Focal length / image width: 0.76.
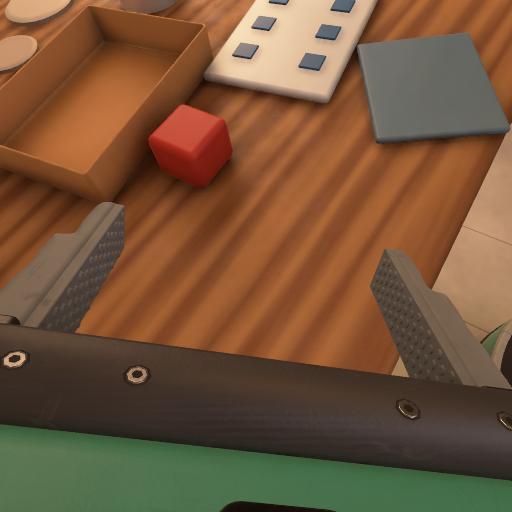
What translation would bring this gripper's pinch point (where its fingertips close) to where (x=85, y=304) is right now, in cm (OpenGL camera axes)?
(-5.4, -1.9, 4.0)

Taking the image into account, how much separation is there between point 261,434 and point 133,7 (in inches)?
26.18

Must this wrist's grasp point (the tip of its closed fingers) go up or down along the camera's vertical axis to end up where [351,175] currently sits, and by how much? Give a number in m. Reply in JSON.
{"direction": "up", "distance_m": 0.076}

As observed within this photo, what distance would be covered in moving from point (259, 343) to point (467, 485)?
0.259 meters

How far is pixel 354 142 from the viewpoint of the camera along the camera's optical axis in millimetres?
409

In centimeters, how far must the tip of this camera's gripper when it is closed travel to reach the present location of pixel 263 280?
18.1

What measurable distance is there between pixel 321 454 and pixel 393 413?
0.017m

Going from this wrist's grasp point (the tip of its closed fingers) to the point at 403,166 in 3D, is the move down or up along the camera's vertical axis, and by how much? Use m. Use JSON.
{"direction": "up", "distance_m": 0.084}

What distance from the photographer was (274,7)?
0.524 m

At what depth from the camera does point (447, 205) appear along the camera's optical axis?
35.9 centimetres

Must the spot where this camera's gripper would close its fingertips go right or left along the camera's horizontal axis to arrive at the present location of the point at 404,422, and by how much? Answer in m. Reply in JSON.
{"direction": "right", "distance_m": 0.027}

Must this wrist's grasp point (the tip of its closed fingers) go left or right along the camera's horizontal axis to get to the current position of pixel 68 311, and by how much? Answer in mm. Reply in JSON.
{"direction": "left", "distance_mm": 52}

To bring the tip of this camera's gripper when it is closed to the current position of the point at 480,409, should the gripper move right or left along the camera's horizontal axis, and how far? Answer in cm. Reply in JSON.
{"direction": "right", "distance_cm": 4.5}

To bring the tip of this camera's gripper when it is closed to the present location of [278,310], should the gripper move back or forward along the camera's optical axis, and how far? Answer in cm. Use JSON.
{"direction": "forward", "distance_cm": 16.4}

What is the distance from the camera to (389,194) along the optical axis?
372 millimetres

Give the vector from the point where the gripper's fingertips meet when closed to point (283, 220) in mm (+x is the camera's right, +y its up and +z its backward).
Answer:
(27, 30, -208)

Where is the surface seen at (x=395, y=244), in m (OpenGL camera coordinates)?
(0.123, 0.010, -0.346)

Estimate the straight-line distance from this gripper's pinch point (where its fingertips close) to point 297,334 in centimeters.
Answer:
17.0

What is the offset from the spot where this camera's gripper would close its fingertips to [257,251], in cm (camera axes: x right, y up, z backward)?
(0.2, 0.1, -19.4)

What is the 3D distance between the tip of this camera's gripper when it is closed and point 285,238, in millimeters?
200
